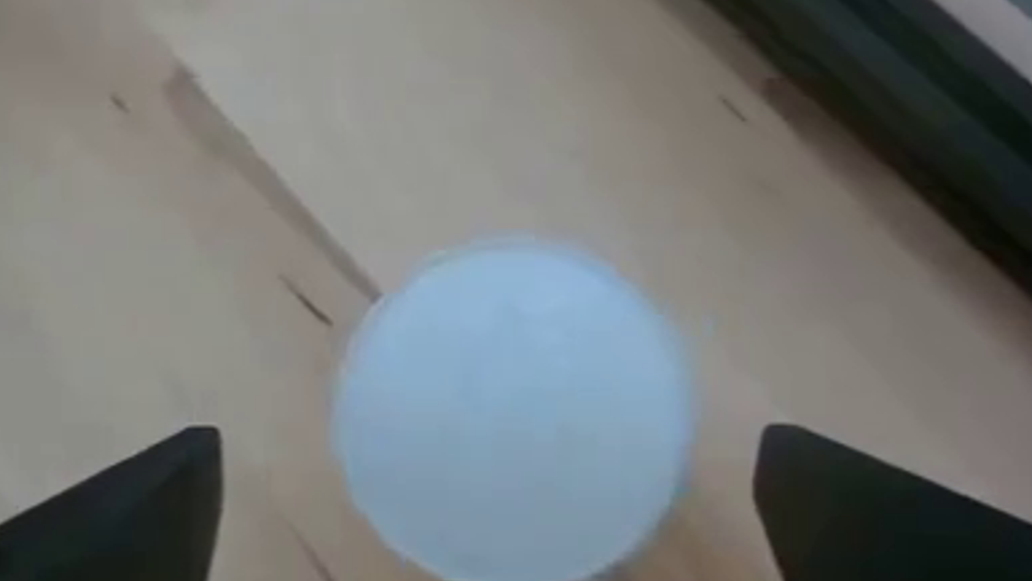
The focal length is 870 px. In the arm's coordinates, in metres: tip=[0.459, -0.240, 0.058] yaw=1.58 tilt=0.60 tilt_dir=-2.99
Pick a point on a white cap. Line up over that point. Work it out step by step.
White cap: at (517, 402)
Spot straight below the gripper: (492, 458)
Error right in the picture ~ 0.003 m
Error up in the picture ~ 0.008 m
Picture right, in the arm's axes = (cos(yaw), sin(yaw)) = (cos(1.58), sin(1.58)) = (-0.009, 1.000)
Picture up, in the arm's axes = (-sin(yaw), cos(yaw)) = (-1.000, -0.009)
Move = error right * picture right + error up * picture up = 0.003 * (-0.009, 1.000) + 0.008 * (-1.000, -0.009) = (-0.008, 0.003) m
New position = tip + move = (0.459, -0.240) + (-0.008, 0.003) = (0.451, -0.237) m
Distance to move = sqrt((-0.008)**2 + 0.003**2) = 0.009 m
Lined up to begin with (within 0.02 m)? 0.009 < 0.02, so yes
